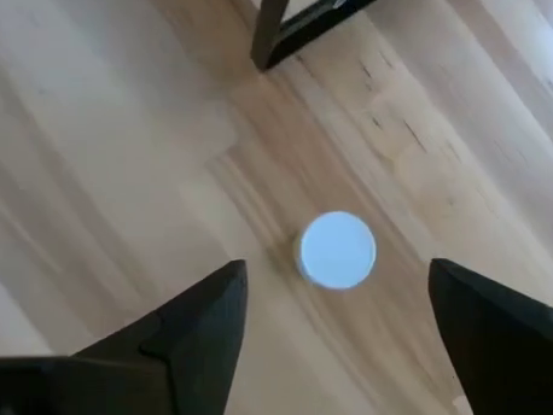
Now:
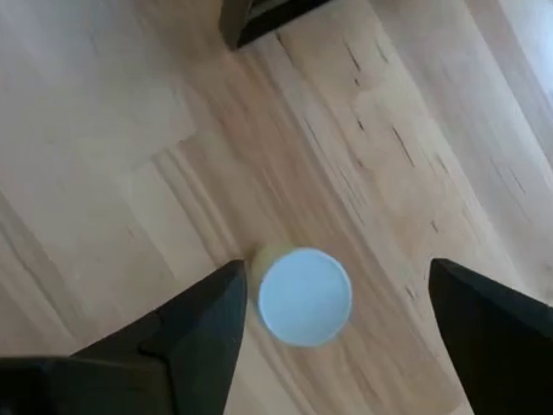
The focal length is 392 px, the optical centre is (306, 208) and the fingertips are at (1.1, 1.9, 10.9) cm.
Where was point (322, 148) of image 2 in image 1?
[345, 145]
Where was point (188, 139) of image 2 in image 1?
[233, 147]
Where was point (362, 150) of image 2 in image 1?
[380, 143]
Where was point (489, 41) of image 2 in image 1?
[480, 39]
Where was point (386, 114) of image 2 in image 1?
[398, 111]
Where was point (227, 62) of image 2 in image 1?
[259, 82]
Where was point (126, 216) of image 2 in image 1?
[187, 212]
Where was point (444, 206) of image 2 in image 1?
[458, 184]
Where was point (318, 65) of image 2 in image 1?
[334, 77]
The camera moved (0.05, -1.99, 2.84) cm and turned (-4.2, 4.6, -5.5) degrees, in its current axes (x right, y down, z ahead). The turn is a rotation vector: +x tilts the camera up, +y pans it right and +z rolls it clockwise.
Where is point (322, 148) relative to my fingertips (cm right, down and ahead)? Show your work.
Match in image 1: (345, 145)
Lens distortion: small
Corrected for the turn = (345, 145) rotated by (4.2, -4.6, 5.5) degrees = (321, 118)
Shift in y = 118 − 148 = -30 px
Pixels from centre = 118 − 208 = -90 px
Depth = (focal length × move down − pixels from centre × move ahead) / shift = (392 × (-1.99) − (-90) × 2.84) / (-30) = (-780.08 − (-255.6)) / (-30) = -524.48 / (-30) = 17.5 cm
Right of the camera = (x − centre x) × depth / focal length = (322 − 306) × 17.5 / 392 = 0.7 cm
Down from the camera = (y − centre y) × depth / focal length = (148 − 208) × 17.5 / 392 = -2.7 cm
Offset = (right, down, depth) − fingertips = (0.7, -2.7, 17.5) − (1.1, 1.9, 10.9) = (-0.4, -4.6, 6.6) cm
Between the fingers? no
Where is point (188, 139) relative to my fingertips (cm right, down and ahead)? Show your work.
Match in image 1: (233, 147)
Lens distortion: small
Corrected for the turn = (233, 147) rotated by (4.2, -4.6, 5.5) degrees = (206, 107)
Shift in y = 107 − 139 = -32 px
Pixels from centre = 107 − 208 = -101 px
Depth = (focal length × move down − pixels from centre × move ahead) / shift = (392 × (-1.99) − (-101) × 2.84) / (-32) = (-780.08 − (-286.84)) / (-32) = -493.24 / (-32) = 15.4 cm
Right of the camera = (x − centre x) × depth / focal length = (188 − 306) × 15.4 / 392 = -4.6 cm
Down from the camera = (y − centre y) × depth / focal length = (139 − 208) × 15.4 / 392 = -2.7 cm
Offset = (right, down, depth) − fingertips = (-4.6, -2.7, 15.4) − (1.1, 1.9, 10.9) = (-5.7, -4.6, 4.5) cm
Between the fingers? no
